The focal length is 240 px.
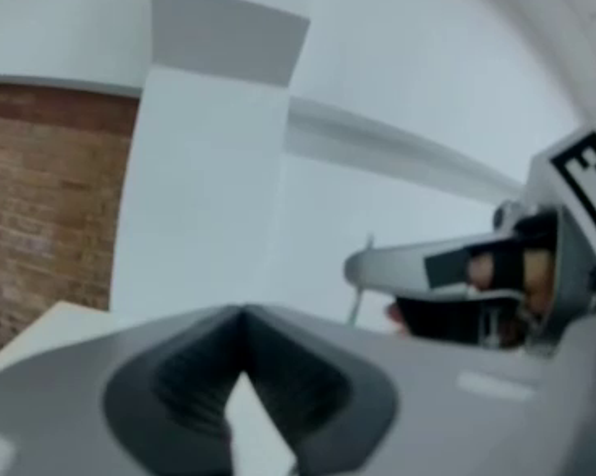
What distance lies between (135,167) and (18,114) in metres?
0.632

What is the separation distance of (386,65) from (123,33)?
94.1cm

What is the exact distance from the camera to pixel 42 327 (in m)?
0.375

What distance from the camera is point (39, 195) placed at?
0.544m

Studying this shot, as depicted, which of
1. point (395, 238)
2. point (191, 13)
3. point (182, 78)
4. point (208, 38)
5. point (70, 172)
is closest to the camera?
point (191, 13)

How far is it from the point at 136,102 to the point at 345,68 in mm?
740

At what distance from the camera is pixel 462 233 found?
1291 mm

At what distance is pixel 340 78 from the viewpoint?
2.354 ft

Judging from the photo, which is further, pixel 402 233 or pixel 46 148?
pixel 402 233

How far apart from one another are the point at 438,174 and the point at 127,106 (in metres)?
1.390

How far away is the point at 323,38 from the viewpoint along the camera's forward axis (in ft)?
2.208

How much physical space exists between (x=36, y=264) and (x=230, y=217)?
0.762 metres

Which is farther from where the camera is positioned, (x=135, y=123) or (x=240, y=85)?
(x=135, y=123)

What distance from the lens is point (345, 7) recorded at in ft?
2.274

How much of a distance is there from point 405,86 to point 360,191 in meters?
0.455

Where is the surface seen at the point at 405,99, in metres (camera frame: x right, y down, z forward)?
(0.438, -0.504, 0.838)

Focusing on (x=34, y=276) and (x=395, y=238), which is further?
(x=395, y=238)

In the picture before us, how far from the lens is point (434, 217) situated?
3.875 ft

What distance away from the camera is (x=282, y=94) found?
62.4 cm

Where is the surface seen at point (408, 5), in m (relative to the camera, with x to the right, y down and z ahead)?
(0.598, -1.028, 0.822)

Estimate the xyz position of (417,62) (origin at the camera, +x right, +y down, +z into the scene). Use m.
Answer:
(0.545, -0.698, 0.853)

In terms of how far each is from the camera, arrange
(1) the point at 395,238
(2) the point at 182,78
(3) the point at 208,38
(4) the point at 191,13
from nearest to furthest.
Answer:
(4) the point at 191,13, (3) the point at 208,38, (2) the point at 182,78, (1) the point at 395,238

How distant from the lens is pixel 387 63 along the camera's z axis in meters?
0.790
